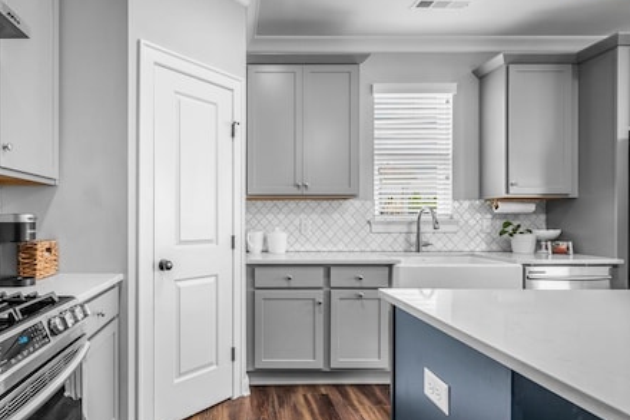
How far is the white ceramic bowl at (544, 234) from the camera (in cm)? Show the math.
Edges: (531, 231), (561, 231)
Actual size: about 23.9 cm
Size in the image = 561 - 531 = 30 px
Focal length: about 520 px
Depth = focal length * actual size / size in the image = 520 * 23.9 / 30 = 414.3 cm
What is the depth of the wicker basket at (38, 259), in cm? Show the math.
Edges: (17, 259), (58, 259)
Actual size: about 19.0 cm
Size in the image = 58 - 17 = 41 px
Depth = focal length * actual size / size in the image = 520 * 19.0 / 41 = 241.0 cm
